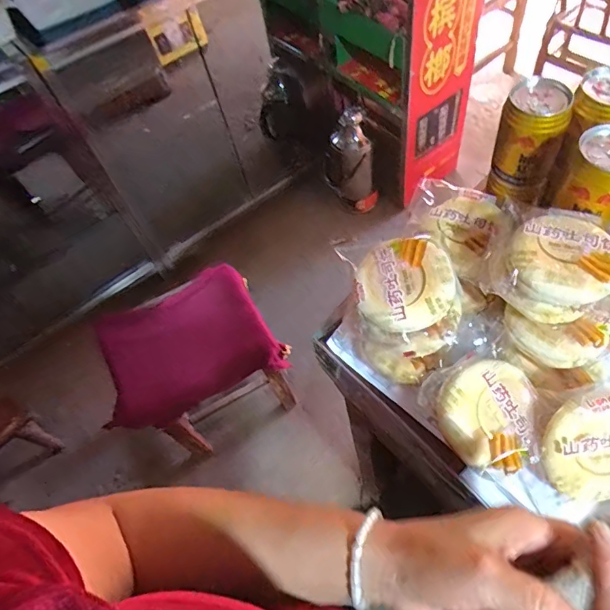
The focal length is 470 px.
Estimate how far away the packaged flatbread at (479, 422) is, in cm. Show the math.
Edges: (420, 401), (537, 401)
True span ≈ 10.3 cm
Apparent span = 537 − 420 = 117 px
Distance from the camera = focal length × true span / apparent span = 470 × 10.3 / 117 = 41.4 cm
